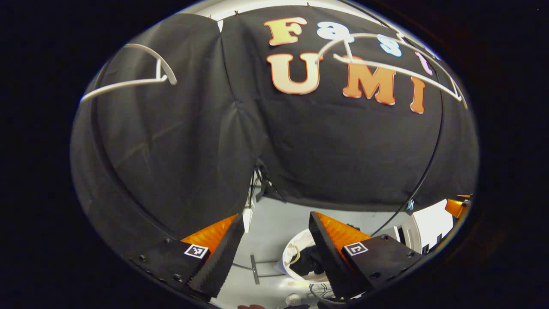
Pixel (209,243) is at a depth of 0.077 m.
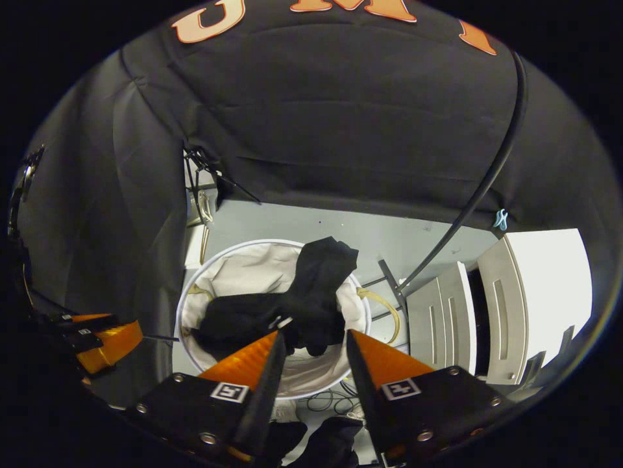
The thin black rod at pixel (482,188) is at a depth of 0.282 m.
